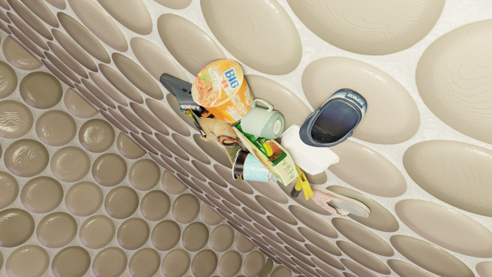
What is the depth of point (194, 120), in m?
1.265
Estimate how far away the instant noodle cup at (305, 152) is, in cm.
105.5
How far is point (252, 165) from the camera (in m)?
1.139
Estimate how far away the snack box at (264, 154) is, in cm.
108.8
